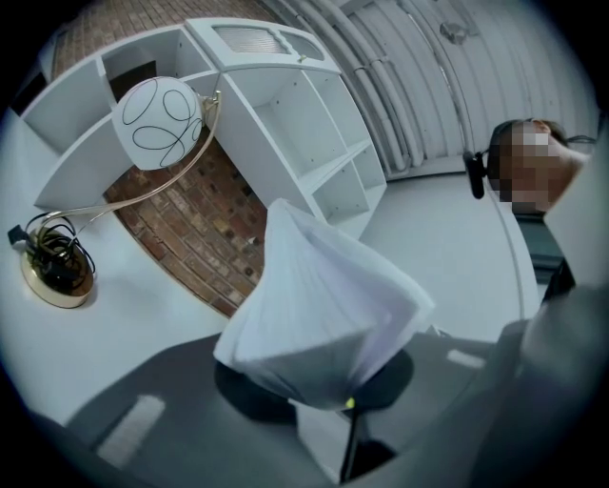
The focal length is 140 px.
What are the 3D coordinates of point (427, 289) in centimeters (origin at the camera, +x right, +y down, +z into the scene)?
(47.7, 17.9, 45.4)

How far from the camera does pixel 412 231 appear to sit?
672mm

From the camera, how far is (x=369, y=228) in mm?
836

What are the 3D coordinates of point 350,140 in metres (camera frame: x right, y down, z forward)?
(0.176, -0.414, 0.490)

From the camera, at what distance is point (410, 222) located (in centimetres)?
71.6

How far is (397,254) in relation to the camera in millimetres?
631

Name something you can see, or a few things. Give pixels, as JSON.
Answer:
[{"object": "pages", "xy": [319, 305]}, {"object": "white shelf", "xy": [285, 104]}]

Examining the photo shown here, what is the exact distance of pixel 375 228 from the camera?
813 mm

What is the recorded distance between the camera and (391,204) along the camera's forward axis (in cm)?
89.0

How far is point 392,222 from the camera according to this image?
30.69 inches

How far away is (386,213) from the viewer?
857 millimetres
